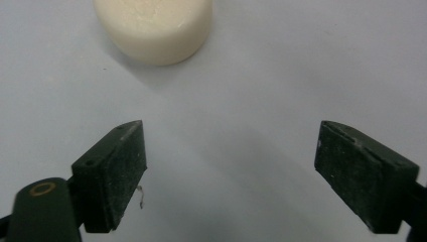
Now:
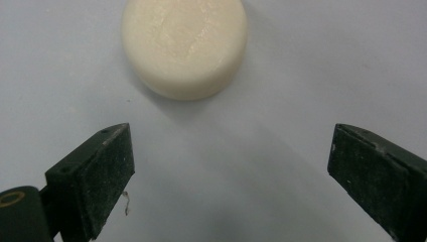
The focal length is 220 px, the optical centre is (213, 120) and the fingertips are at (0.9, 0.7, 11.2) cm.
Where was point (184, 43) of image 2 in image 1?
[150, 3]
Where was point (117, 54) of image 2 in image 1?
[93, 26]
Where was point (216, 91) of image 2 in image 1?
[185, 54]
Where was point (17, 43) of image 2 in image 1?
out of view
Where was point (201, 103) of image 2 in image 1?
[173, 70]
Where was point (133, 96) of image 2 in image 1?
[109, 64]
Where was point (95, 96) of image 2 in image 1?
[72, 66]
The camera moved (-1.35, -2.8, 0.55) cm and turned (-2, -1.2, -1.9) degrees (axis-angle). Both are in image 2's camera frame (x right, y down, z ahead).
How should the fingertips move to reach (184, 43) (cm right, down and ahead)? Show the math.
In image 1: (150, 3)
Lens distortion: small
Corrected for the turn = (150, 3) rotated by (2, 1.2, 1.9) degrees = (158, -8)
Parallax in y = -8 − 43 = -51 px
Pixels from centre = -8 − 120 = -128 px
Depth = (focal length × move down − pixels from centre × move ahead) / parallax = (220 × (-2.8) − (-128) × 0.55) / (-51) = (-616 − (-70.4)) / (-51) = -545.6 / (-51) = 10.7 cm
Right of the camera = (x − centre x) × depth / focal length = (184 − 213) × 10.7 / 220 = -1.4 cm
Down from the camera = (y − centre y) × depth / focal length = (43 − 120) × 10.7 / 220 = -3.7 cm
Offset = (right, down, depth) − fingertips = (-1.4, -3.7, 10.7) − (0.9, 0.7, 11.2) = (-2.3, -4.4, -0.5) cm
Would the fingertips close on that exact spot? no
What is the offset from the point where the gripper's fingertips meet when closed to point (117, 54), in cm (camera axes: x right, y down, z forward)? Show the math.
In image 1: (93, 26)
Lens distortion: small
Corrected for the turn = (93, 26) rotated by (2, 1.2, 1.9) degrees = (100, 14)
Parallax in y = 14 − 54 = -40 px
Pixels from centre = 14 − 120 = -106 px
Depth = (focal length × move down − pixels from centre × move ahead) / parallax = (220 × (-2.8) − (-106) × 0.55) / (-40) = (-616 − (-58.3)) / (-40) = -557.7 / (-40) = 13.9 cm
Right of the camera = (x − centre x) × depth / focal length = (117 − 213) × 13.9 / 220 = -6.1 cm
Down from the camera = (y − centre y) × depth / focal length = (54 − 120) × 13.9 / 220 = -4.2 cm
Offset = (right, down, depth) − fingertips = (-6.1, -4.2, 13.9) − (0.9, 0.7, 11.2) = (-7.0, -4.9, 2.7) cm
Would the fingertips close on that exact spot? no
